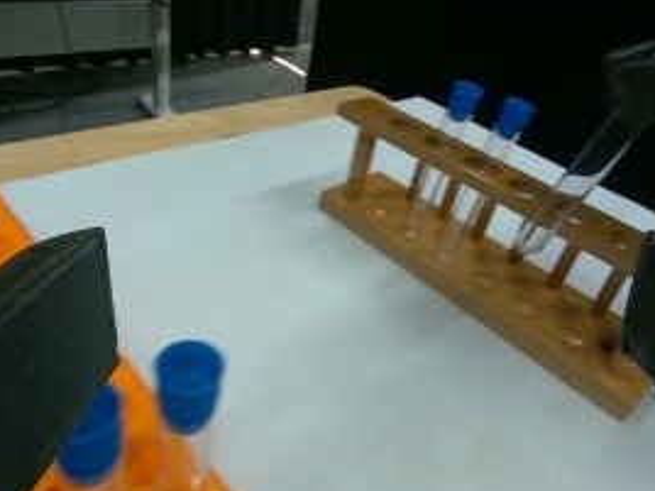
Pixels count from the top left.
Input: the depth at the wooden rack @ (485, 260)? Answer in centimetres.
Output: 36.2 centimeters
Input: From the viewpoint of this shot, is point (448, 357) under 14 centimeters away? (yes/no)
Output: No
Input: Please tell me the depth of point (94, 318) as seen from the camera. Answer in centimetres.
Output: 8.0 centimeters
